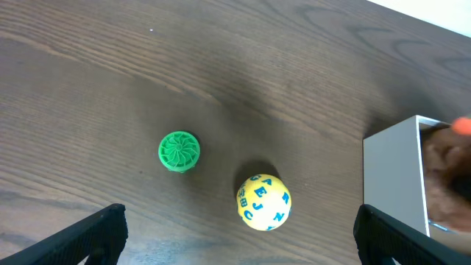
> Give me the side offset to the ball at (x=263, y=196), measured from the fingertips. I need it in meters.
About 0.03 m right.
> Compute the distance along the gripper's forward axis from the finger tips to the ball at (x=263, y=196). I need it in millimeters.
136 mm or so.
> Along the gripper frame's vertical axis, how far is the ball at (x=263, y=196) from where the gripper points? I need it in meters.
The gripper should go 0.11 m down.
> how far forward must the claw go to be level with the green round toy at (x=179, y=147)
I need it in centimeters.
About 19 cm.
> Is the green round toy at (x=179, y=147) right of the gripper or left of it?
Left, as far as I can tell.
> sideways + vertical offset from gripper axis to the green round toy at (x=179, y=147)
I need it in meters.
You'd move 0.07 m left and 0.08 m down.
